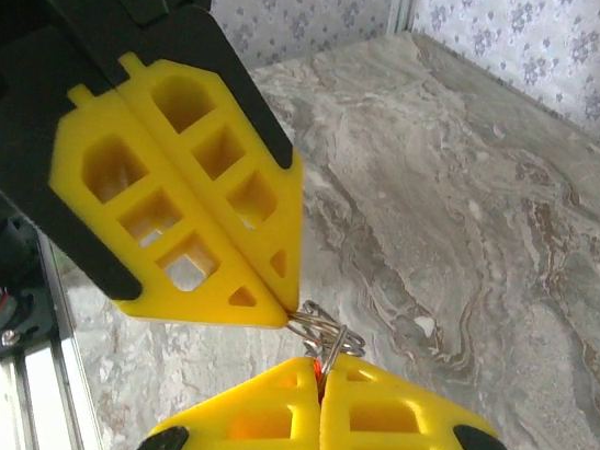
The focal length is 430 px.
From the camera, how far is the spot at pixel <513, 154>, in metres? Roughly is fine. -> 0.59 metres
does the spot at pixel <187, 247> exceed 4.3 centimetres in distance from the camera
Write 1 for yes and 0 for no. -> 1
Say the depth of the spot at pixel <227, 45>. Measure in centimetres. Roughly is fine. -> 9 centimetres
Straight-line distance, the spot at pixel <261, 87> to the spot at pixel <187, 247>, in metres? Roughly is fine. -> 0.65 metres
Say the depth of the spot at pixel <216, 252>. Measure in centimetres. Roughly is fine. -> 9 centimetres
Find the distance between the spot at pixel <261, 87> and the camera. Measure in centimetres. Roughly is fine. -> 69 centimetres
